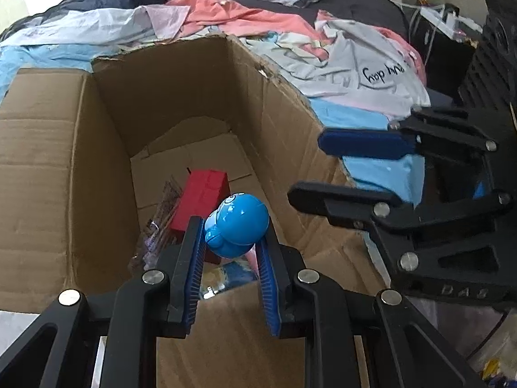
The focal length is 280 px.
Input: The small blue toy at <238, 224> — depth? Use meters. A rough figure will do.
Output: 0.10 meters
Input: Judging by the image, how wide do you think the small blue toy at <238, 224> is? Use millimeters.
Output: 19 millimeters
